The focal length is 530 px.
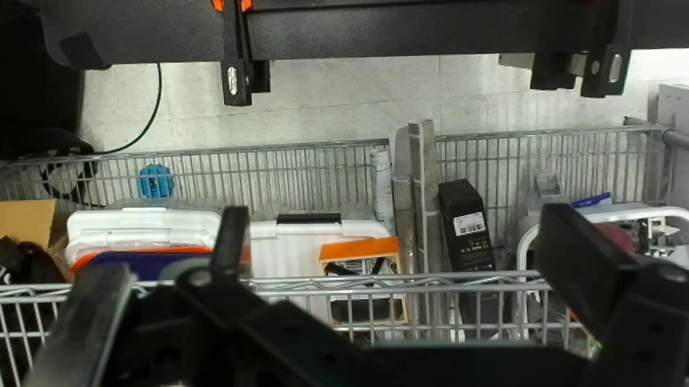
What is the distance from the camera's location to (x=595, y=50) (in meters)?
0.383

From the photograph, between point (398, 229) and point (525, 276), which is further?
point (398, 229)

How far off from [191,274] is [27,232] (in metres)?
1.005

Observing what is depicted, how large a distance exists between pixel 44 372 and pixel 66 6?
1.330ft

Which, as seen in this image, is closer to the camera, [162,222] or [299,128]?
[162,222]

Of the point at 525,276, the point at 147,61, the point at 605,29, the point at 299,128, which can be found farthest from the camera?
the point at 299,128

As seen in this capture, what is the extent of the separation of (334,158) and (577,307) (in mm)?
1063

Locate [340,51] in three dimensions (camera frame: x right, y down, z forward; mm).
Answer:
(-4, -110, 408)

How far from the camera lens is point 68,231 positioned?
0.975m

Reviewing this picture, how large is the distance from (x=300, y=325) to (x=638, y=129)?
119.3cm

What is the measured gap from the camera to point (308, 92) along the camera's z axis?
119.7 cm

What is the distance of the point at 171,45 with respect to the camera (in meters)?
0.411

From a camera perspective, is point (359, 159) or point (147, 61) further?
point (359, 159)

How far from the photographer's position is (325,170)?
1.211m

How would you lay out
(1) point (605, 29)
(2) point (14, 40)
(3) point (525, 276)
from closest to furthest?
(1) point (605, 29), (3) point (525, 276), (2) point (14, 40)

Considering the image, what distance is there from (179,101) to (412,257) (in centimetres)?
64.2

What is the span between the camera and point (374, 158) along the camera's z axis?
1.051m

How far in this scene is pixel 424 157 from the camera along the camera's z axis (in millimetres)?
1035

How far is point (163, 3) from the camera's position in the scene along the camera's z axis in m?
0.399

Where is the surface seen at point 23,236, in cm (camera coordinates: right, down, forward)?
(-59.5, 8.0, 94.4)

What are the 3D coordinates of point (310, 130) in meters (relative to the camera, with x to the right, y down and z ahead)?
(-0.080, -0.148, 1.225)

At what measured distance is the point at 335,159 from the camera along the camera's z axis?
120.0 centimetres

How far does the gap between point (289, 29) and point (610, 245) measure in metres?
0.319
